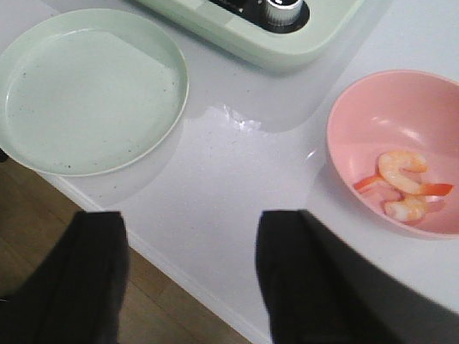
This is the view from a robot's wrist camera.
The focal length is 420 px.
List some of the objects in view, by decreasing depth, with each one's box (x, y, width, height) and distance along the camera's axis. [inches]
pink bowl: [327, 70, 132, 168]; 13.9 in
shrimp: [377, 151, 76, 45]; 13.5 in
shrimp: [384, 195, 43, 27]; 12.7 in

